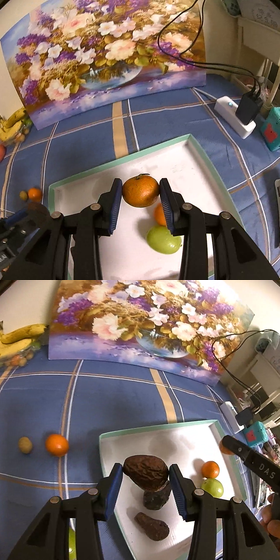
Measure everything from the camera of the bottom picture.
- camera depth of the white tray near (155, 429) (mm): 229
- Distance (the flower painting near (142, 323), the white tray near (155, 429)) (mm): 263
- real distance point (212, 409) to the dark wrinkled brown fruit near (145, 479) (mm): 367
